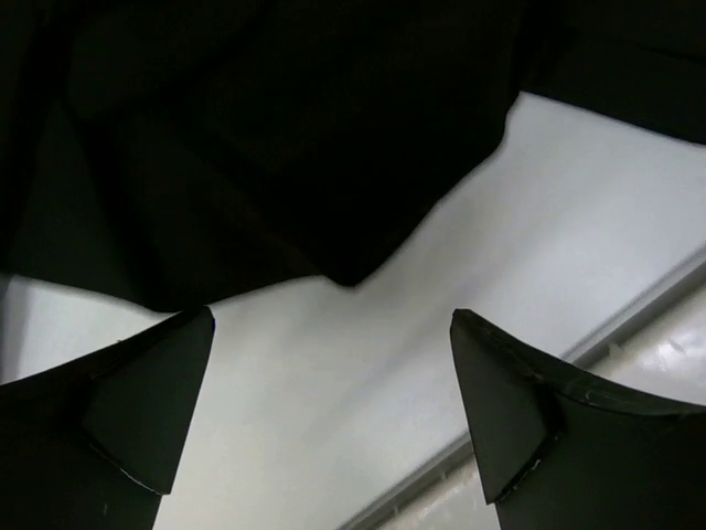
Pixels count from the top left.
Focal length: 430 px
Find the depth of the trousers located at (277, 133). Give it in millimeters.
About 157 millimeters
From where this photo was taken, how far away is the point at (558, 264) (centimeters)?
About 21.8 centimeters
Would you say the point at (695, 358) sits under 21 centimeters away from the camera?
Nope
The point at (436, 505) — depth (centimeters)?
About 32.8 centimeters
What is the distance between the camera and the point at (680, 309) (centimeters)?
About 24.7 centimeters
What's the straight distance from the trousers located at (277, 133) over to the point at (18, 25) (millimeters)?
About 80 millimeters
